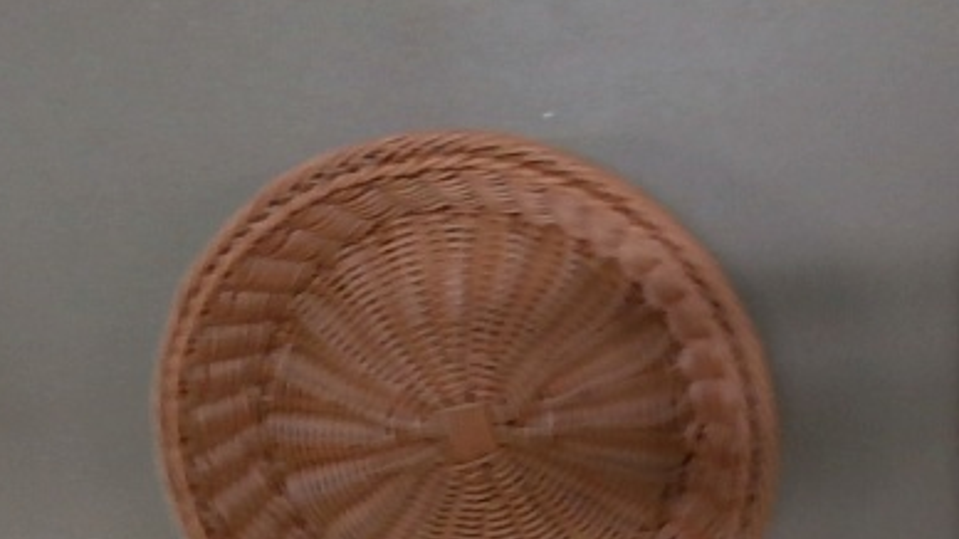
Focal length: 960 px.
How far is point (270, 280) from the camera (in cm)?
45.2
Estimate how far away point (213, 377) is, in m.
0.46
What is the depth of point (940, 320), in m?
0.48
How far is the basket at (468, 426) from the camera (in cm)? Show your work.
Actual size ≈ 28.7 cm
Edge pixels: (159, 428), (774, 428)
Size in the image = 774 − 159 = 615 px
Distance from the camera = focal length × actual size ÷ size in the image = 960 × 28.7 ÷ 615 = 44.8 cm
